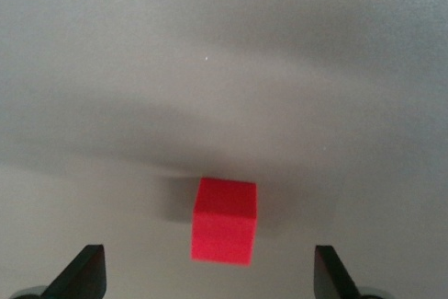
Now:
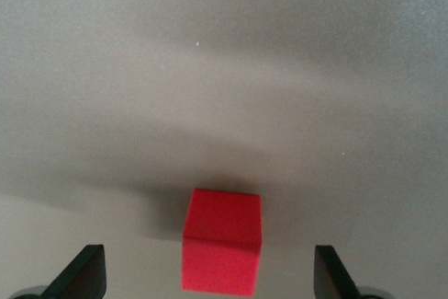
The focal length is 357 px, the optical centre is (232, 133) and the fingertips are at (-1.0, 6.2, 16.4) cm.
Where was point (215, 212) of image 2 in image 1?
[219, 195]
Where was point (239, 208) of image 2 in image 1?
[238, 193]
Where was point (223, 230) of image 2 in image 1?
[226, 211]
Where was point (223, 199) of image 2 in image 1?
[226, 185]
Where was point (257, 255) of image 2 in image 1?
[254, 232]
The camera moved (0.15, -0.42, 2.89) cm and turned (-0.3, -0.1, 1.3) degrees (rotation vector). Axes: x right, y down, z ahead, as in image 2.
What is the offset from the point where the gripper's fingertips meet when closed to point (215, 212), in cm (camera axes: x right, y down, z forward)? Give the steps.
In image 1: (219, 195)
Lens distortion: small
Without the rotation = (219, 195) rotated by (0.3, 0.1, -1.3) degrees = (221, 193)
Disparity in y = 193 - 212 = -19 px
Pixels from centre = 193 - 133 = 60 px
Depth = (focal length * move down - pixels from centre * move ahead) / disparity = (357 * (-0.42) - 60 * 2.89) / (-19) = (-149.94 - 173.4) / (-19) = -323.34 / (-19) = 17.0 cm
Right of the camera = (x - centre x) * depth / focal length = (215 - 232) * 17.0 / 357 = -0.8 cm
Down from the camera = (y - centre y) * depth / focal length = (212 - 133) * 17.0 / 357 = 3.8 cm
From the fingertips = (right, down, depth) - fingertips = (-0.8, 3.8, 17.0) - (-1.0, 6.2, 16.4) = (0.2, -2.4, 0.6) cm
Would the fingertips close on that exact spot? no
